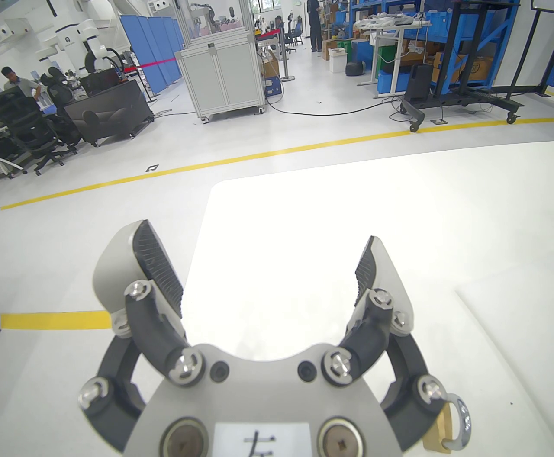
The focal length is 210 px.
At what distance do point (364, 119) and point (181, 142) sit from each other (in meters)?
2.17

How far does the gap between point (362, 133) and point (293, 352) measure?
2.21 m

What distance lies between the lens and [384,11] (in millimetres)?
3100

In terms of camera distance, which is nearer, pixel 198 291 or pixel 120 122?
pixel 198 291

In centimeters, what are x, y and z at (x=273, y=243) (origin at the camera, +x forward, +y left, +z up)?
(32.6, -0.6, -2.5)

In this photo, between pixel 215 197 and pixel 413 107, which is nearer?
pixel 215 197

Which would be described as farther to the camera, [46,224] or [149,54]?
[149,54]

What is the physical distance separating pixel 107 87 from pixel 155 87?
313.3 cm

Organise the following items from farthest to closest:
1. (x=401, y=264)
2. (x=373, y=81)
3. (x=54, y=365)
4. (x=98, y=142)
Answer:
(x=98, y=142) → (x=373, y=81) → (x=54, y=365) → (x=401, y=264)

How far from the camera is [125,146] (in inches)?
113.62

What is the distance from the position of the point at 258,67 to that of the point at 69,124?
3.06 metres

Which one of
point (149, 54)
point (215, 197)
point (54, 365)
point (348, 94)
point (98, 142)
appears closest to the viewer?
point (215, 197)

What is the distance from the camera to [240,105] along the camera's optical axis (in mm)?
2782

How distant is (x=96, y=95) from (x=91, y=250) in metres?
2.48

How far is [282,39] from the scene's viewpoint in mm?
4129

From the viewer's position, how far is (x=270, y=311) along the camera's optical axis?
0.26m

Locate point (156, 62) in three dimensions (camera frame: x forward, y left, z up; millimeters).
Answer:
(5242, 3019, 4446)

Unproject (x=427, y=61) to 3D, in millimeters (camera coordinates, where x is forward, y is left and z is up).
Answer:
(2215, -1847, 1948)

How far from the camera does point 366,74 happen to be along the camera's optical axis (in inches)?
133.63

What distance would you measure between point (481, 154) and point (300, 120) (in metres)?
2.36

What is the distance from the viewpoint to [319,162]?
1744 millimetres

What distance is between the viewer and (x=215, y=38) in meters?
2.37

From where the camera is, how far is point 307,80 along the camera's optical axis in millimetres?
3661
